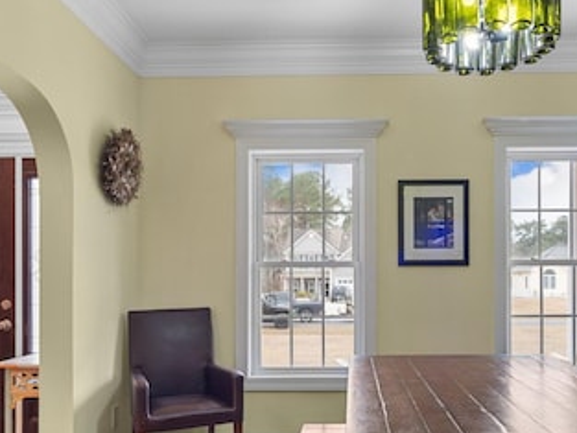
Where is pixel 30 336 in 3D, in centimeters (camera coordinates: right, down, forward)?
(-185, 88, 448)

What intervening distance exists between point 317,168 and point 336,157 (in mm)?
155

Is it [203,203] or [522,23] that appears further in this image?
[203,203]

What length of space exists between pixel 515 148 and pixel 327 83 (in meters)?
1.37

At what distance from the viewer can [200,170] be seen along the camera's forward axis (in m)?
4.35

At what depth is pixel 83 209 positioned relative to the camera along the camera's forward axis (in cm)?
353

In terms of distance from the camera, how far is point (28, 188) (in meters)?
4.64

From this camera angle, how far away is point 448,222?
13.5 ft

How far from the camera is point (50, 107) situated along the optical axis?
3.25 m

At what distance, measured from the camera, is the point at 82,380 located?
135 inches

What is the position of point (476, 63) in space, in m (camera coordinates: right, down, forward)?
(0.69, -0.55, 2.25)

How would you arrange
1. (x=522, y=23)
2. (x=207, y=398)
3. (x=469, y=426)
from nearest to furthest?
(x=469, y=426)
(x=522, y=23)
(x=207, y=398)

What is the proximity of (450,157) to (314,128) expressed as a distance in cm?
96

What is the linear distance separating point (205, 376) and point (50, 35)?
85.3 inches

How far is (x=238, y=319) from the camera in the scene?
4.20 metres

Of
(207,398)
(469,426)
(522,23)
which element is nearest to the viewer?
(469,426)

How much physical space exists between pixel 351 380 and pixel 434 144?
240 cm

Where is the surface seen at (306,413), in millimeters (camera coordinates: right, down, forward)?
(132, 1379, 4106)

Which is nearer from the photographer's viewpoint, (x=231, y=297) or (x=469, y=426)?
(x=469, y=426)

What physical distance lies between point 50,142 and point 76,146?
14cm

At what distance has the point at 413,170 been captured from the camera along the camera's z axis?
13.7 ft

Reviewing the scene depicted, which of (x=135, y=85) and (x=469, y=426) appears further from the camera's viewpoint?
(x=135, y=85)

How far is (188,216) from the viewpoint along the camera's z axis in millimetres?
4324
